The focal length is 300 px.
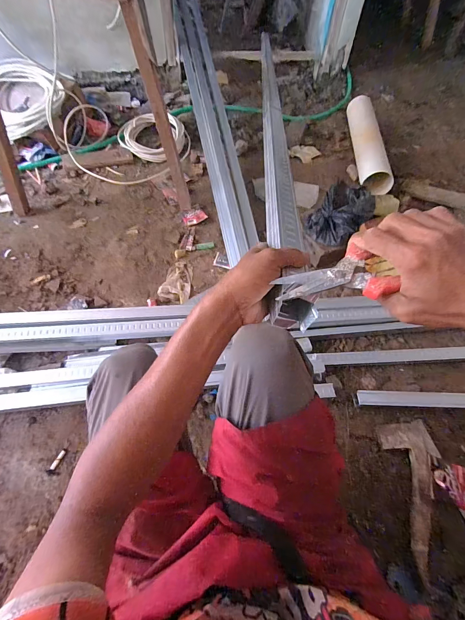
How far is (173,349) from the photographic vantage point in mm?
284

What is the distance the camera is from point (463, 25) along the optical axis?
68.12 inches

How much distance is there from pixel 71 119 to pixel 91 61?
0.516m

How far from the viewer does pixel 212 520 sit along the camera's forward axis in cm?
37.0

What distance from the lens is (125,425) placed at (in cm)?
26.8

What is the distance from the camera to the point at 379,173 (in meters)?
1.128

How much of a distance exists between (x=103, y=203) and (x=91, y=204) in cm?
4.7

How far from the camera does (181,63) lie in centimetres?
151.0

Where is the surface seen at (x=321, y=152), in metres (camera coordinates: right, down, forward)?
(0.418, -0.735, 1.383)

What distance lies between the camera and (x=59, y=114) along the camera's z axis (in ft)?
4.004

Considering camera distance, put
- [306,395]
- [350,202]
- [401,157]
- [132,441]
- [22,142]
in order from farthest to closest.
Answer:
[401,157] > [22,142] > [350,202] > [306,395] > [132,441]

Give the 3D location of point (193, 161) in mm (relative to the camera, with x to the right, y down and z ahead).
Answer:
(-179, -679, 1357)

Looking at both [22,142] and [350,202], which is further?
[22,142]

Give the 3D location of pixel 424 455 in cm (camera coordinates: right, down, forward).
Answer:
(42.6, 32.1, 65.6)

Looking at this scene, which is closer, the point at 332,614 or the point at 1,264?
the point at 332,614

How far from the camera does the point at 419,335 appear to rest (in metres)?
0.860

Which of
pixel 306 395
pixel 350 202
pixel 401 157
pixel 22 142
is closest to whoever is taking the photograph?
pixel 306 395

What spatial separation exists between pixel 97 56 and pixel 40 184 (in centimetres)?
82.7

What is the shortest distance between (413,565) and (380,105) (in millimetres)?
1862

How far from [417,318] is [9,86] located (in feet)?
5.961

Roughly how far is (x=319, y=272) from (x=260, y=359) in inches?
5.86

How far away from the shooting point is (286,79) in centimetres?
163.8
